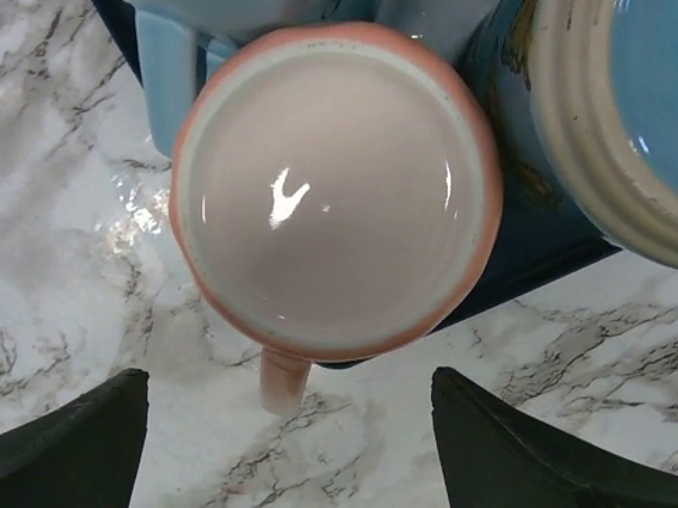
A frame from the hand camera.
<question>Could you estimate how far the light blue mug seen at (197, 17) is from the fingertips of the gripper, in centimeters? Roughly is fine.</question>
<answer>9 cm</answer>
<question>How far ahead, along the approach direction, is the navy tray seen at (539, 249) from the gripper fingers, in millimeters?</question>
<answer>72 mm</answer>
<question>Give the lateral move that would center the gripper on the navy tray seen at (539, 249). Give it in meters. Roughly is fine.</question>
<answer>0.09 m to the right</answer>
